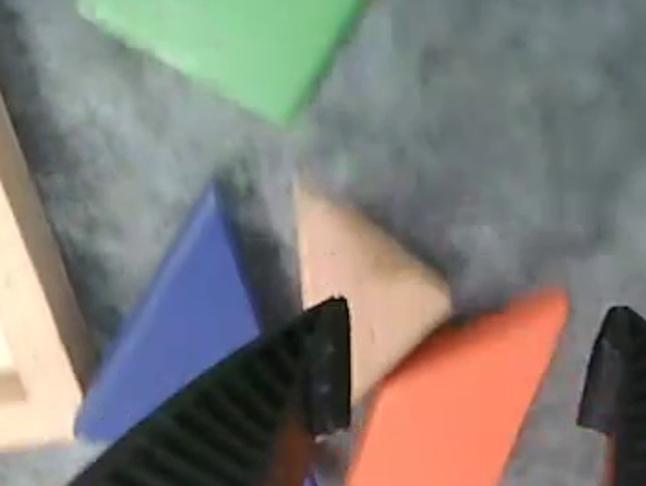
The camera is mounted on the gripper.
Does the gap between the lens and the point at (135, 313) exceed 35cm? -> No.
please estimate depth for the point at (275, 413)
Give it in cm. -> 10cm.
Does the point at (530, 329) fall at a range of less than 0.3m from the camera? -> Yes.
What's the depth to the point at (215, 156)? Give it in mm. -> 137mm.
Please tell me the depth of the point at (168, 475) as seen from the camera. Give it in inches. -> 4in.
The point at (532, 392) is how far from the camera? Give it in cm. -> 14cm.
